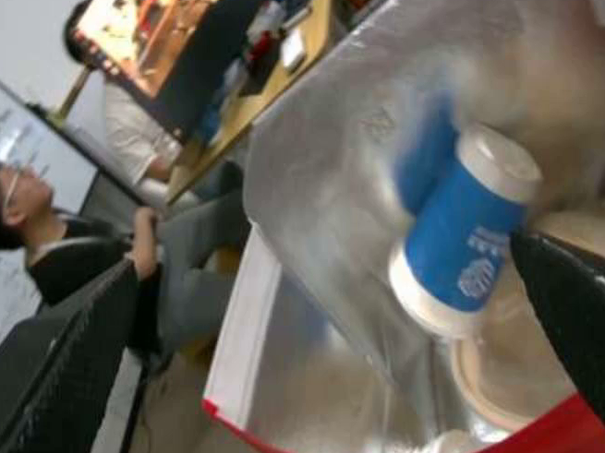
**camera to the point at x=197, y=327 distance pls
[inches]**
It's 59.8 inches away.

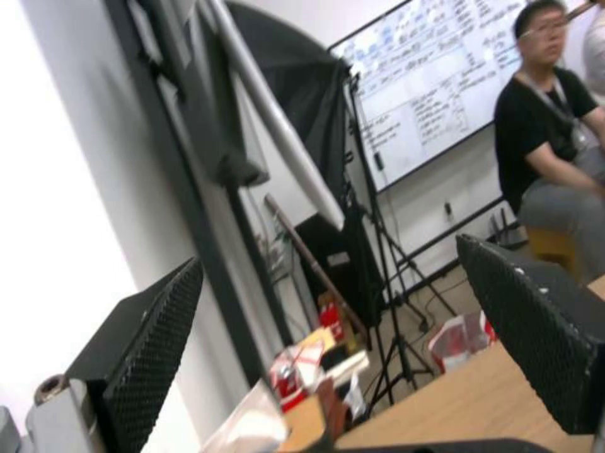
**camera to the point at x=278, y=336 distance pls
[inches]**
It's 45.6 inches away.

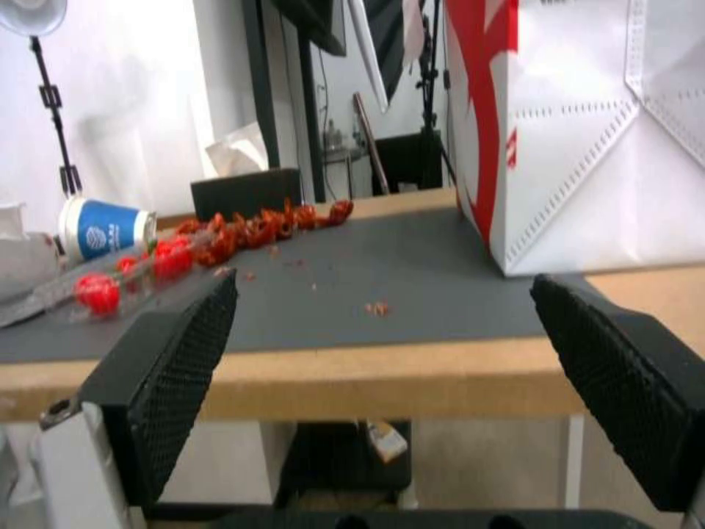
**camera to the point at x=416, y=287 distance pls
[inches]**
It's 11.8 inches away.

